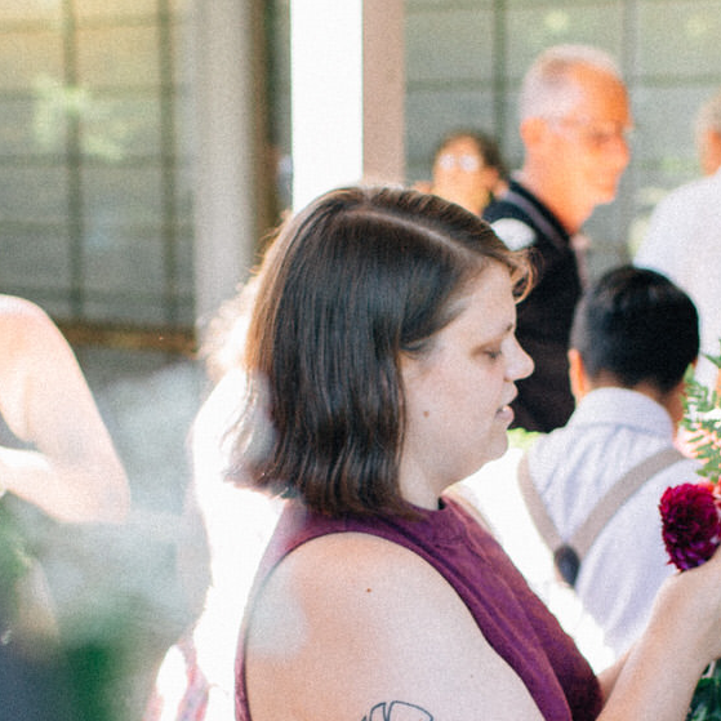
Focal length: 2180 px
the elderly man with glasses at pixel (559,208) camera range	331 centimeters
